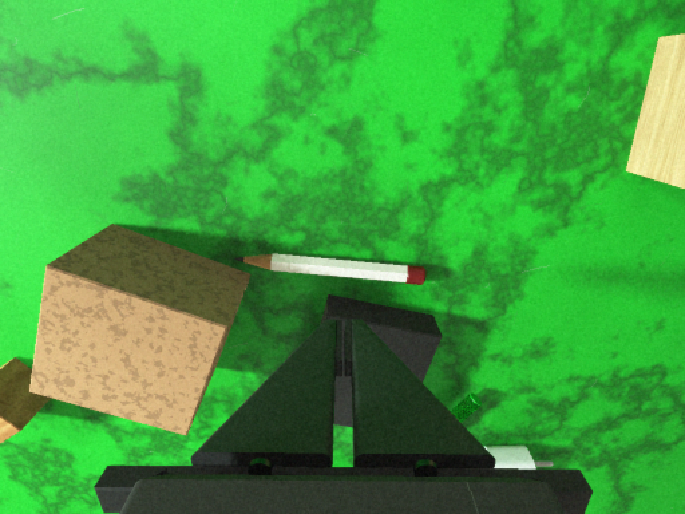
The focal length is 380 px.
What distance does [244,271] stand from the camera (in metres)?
0.218

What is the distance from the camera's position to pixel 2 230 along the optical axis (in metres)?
0.206

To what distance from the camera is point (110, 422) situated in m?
0.264

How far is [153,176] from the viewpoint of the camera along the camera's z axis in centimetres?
19.5

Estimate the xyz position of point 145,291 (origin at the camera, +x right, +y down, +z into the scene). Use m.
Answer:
(-0.087, 0.015, 0.169)

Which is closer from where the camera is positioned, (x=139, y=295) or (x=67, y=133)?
(x=139, y=295)

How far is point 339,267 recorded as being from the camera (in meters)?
0.207

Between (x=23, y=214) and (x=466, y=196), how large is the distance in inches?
9.18

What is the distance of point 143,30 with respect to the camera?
16.8 centimetres

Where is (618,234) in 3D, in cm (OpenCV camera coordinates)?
(15.2, -1.2, 21.1)

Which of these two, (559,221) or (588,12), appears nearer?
(588,12)

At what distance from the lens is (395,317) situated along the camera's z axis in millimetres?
217

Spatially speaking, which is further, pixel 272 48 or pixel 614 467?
pixel 614 467

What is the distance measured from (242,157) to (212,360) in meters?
0.099

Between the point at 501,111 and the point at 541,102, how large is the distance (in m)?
0.019

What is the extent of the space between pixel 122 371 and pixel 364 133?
0.530 feet

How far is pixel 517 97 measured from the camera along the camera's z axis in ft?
0.595

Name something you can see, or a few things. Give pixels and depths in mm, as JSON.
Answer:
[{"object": "pencil", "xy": [339, 268], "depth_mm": 207}, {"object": "box", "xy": [134, 327], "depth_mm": 170}, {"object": "cube", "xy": [16, 398], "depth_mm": 229}]
